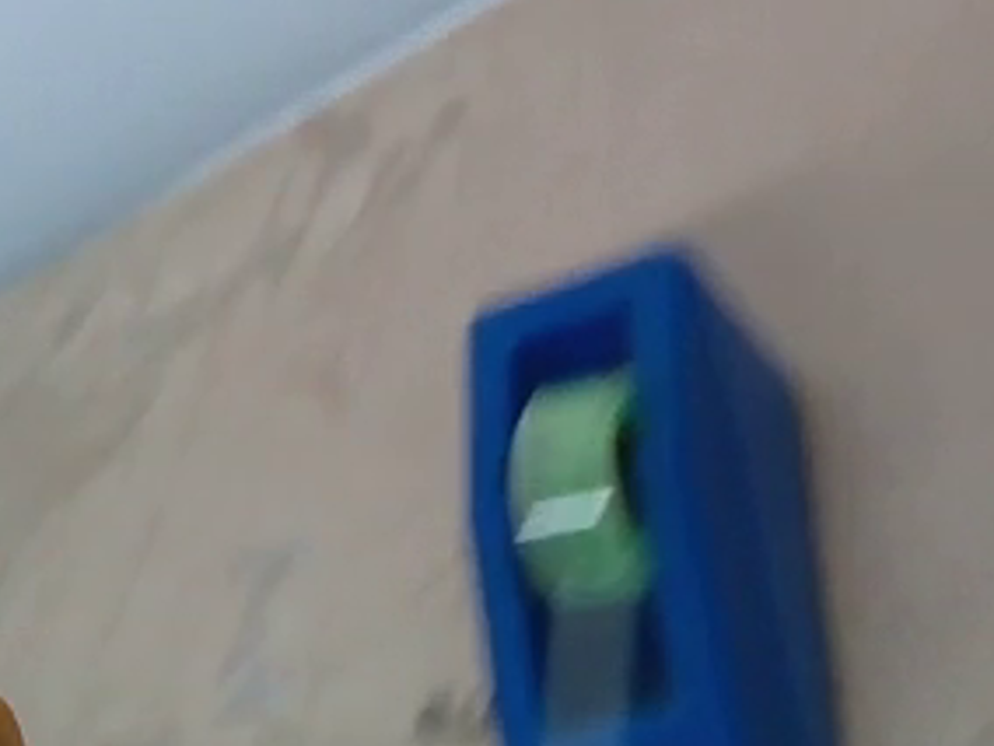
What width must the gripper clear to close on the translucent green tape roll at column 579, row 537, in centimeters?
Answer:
2.3 centimeters, roughly.
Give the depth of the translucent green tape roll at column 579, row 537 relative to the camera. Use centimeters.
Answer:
Around 26.9 centimeters.
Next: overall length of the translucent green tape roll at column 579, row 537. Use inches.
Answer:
I'd say 1.8 inches.
